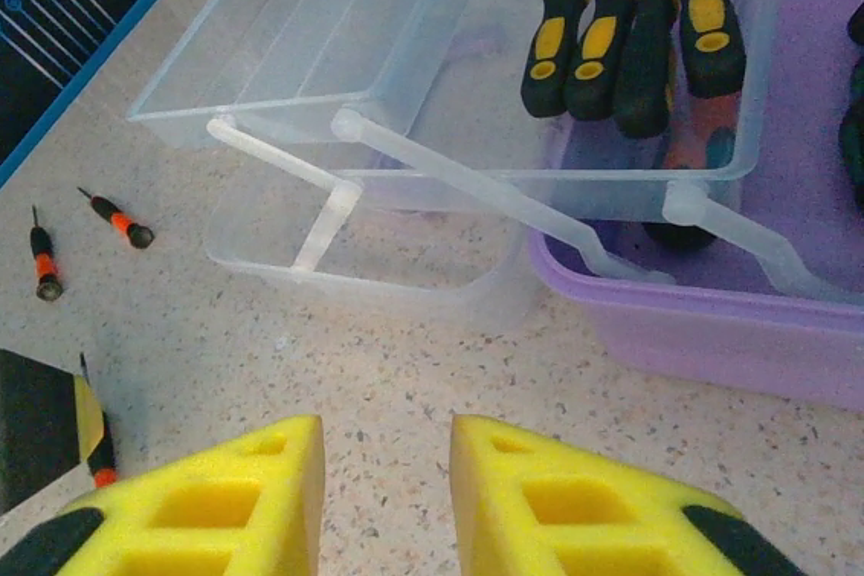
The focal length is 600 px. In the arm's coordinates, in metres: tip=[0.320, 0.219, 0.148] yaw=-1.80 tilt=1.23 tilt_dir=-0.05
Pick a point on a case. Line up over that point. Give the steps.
Case: pixel (712, 333)
Spot straight below the gripper: below the image
Error right in the image ≈ 0.058 m
Error up in the image ≈ 0.048 m
Image right, in the arm's axes = (cos(yaw), sin(yaw)) = (cos(-1.80), sin(-1.80)) = (-0.227, -0.974)
Image up, in the arm's axes = (-sin(yaw), cos(yaw)) = (0.974, -0.227)
Move = error right * image right + error up * image up = 0.058 * (-0.227, -0.974) + 0.048 * (0.974, -0.227) = (0.034, -0.067) m
New position = tip + move = (0.320, 0.219) + (0.034, -0.067) = (0.354, 0.152) m
Length of the move = sqrt(0.034^2 + (-0.067)^2) = 0.075 m
Lined up to begin with (within 0.02 m)? 0.075 >= 0.02, so no
